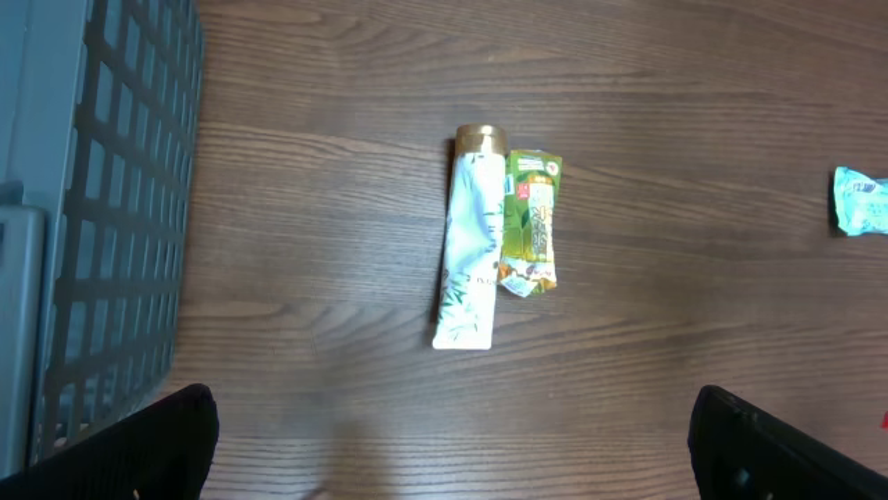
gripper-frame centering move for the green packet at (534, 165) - 84 mm to the right / 44 mm down
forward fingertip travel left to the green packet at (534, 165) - 353 mm
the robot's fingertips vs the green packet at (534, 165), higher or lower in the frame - lower
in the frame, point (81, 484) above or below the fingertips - below
